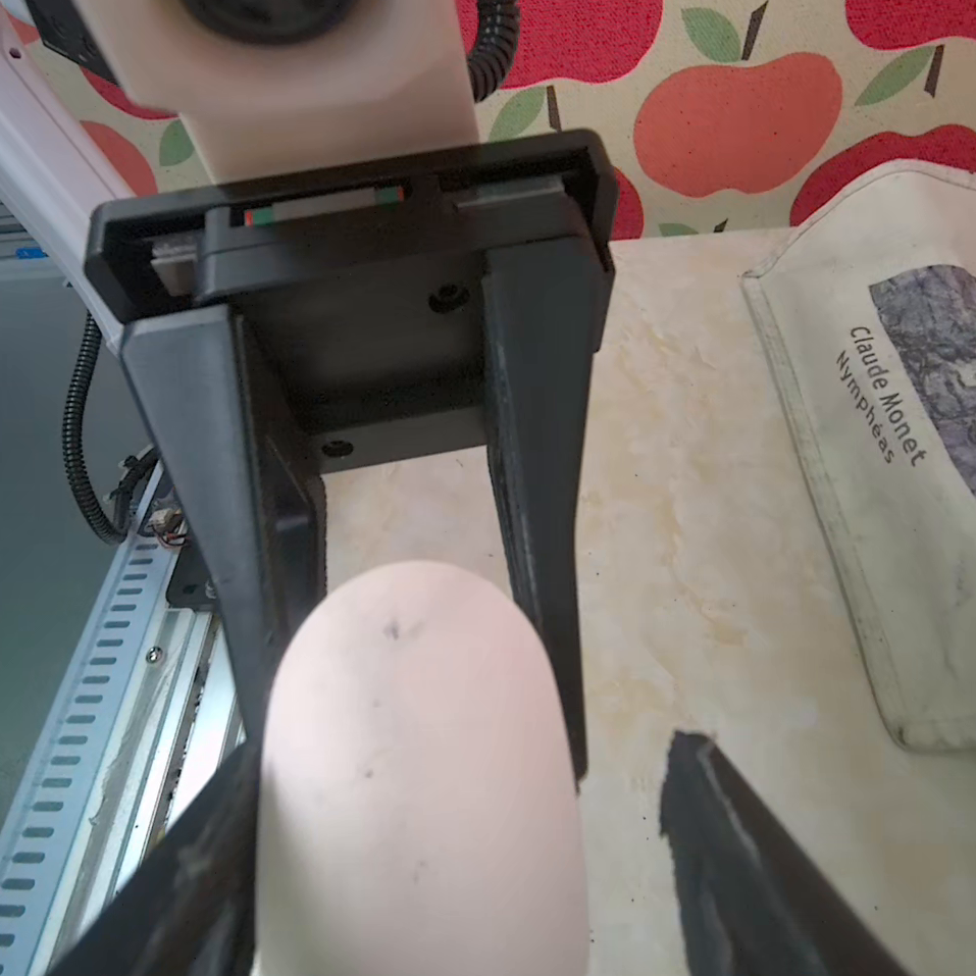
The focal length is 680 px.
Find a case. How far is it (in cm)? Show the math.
Location: (418, 784)
Edges: (261, 791), (575, 791)
Size in pixels = 575 - 261 = 314 px
Actual size ~ 4.0 cm
Distance from the camera = focal length * actual size / size in pixels = 680 * 4.0 / 314 = 8.7 cm
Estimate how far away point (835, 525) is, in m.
0.436
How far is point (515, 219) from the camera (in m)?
0.123
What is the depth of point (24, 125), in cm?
33.5
